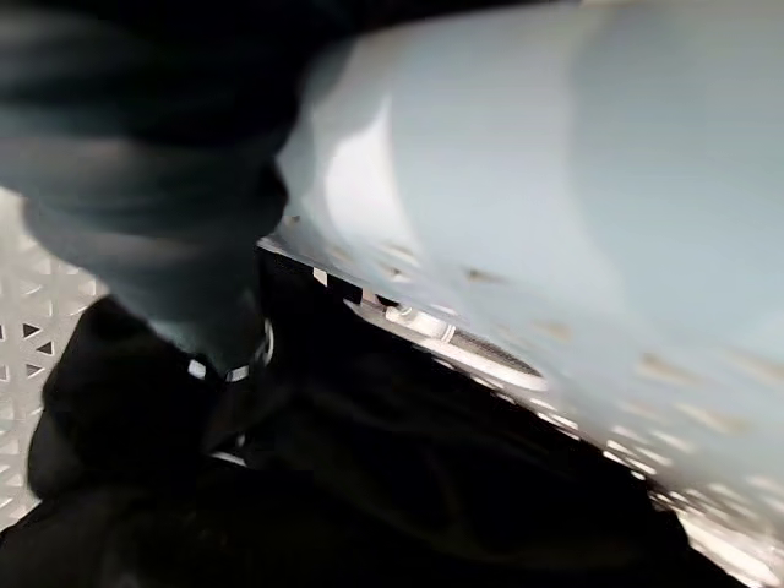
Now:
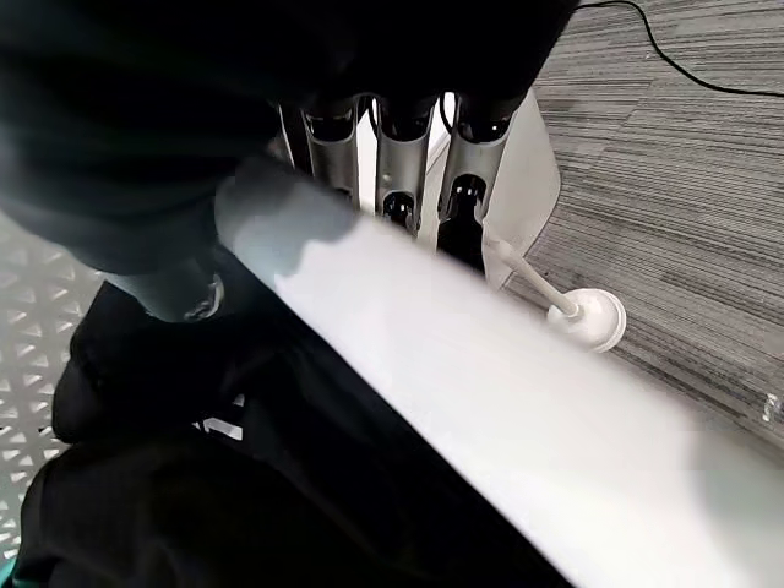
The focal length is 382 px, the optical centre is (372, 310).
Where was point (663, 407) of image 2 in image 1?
moved
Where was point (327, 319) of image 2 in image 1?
moved
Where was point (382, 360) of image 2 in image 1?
moved
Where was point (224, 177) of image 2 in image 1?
on the gripper
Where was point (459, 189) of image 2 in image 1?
moved
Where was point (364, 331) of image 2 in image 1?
moved
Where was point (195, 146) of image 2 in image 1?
on the gripper
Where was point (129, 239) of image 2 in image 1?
on the gripper
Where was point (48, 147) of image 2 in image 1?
on the gripper
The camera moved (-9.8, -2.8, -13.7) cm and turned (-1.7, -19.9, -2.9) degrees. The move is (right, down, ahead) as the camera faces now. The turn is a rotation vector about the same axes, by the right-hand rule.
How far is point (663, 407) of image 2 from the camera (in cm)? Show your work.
In image 1: it moved, so can't triangulate
Depth by eye ≈ 6.2 cm
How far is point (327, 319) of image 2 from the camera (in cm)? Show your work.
In image 1: it moved, so can't triangulate
Depth by eye ≈ 8.4 cm
